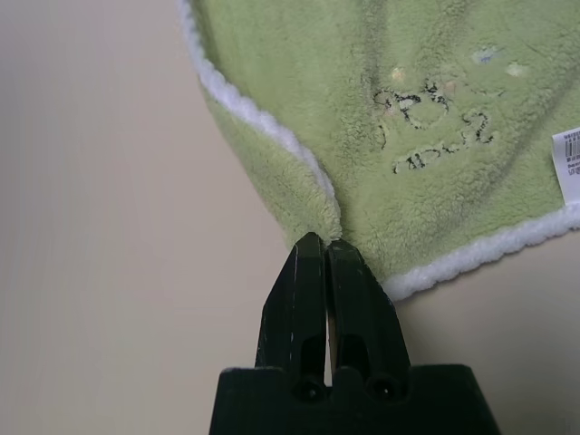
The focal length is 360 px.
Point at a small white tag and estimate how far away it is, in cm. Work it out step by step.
Position in the image: (566, 142)
Edges: (566, 131), (566, 203)
Size in the image = 203 - 131 = 72 px
Real size ~ 2.5 cm
Distance = focal length * real size / size in the image = 360 * 2.5 / 72 = 12.5 cm
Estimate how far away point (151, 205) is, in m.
0.162
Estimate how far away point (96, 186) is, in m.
0.170
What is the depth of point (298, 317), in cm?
8.3
